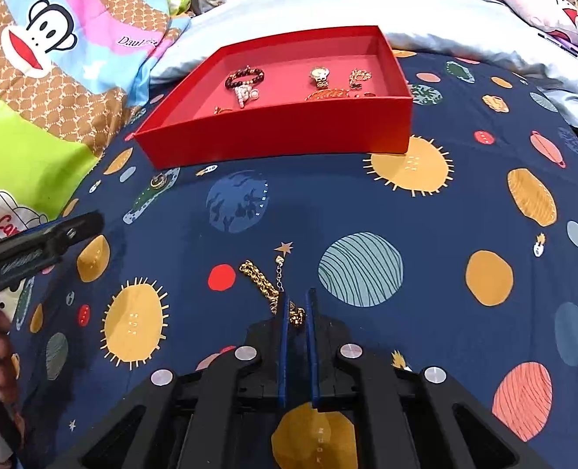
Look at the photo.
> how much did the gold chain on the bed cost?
i can't tell its price from a photo.
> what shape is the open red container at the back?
it's rectangular, with raised sides.
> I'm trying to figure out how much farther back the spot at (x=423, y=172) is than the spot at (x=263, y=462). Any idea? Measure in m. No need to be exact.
0.08 m
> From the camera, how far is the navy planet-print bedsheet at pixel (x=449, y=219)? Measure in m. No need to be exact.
0.15 m
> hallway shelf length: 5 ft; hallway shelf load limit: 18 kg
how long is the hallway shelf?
the hallway shelf is 5 ft long.
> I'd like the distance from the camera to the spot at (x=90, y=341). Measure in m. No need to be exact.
0.16 m
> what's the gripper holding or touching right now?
looks like a gold chain at its fingertips
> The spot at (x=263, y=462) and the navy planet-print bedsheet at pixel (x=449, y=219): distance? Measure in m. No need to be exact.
0.18 m
